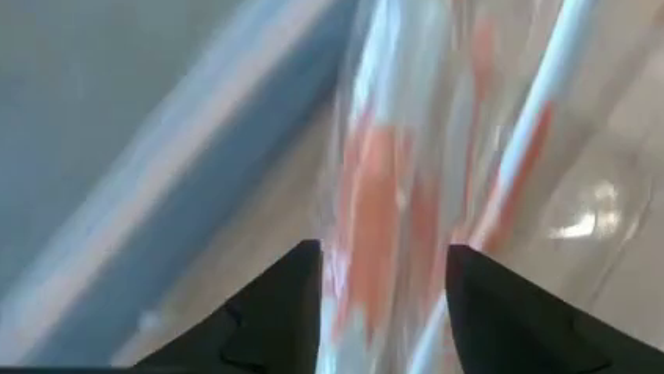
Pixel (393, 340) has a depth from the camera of 144 millimetres.
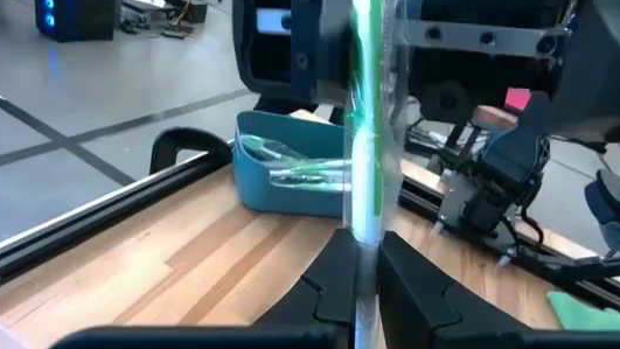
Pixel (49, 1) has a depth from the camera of 2802 millimetres.
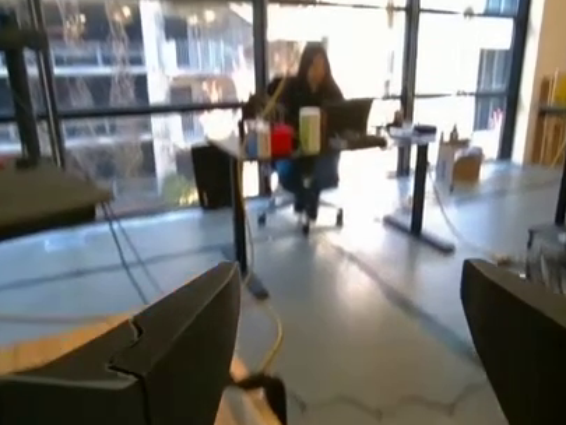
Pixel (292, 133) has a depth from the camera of 2450 millimetres.
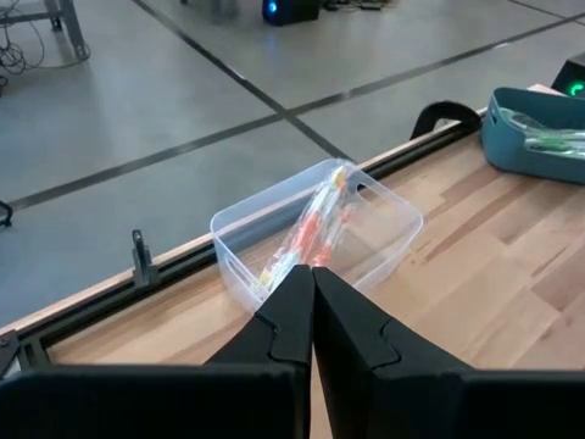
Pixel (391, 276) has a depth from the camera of 463 millimetres.
